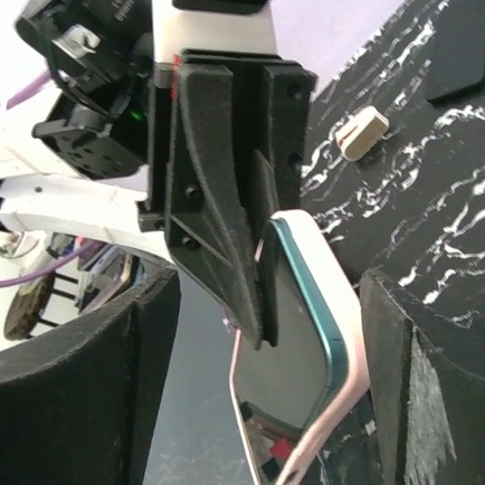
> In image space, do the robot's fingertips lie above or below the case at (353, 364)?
Above.
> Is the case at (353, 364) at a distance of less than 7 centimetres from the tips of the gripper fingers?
Yep.
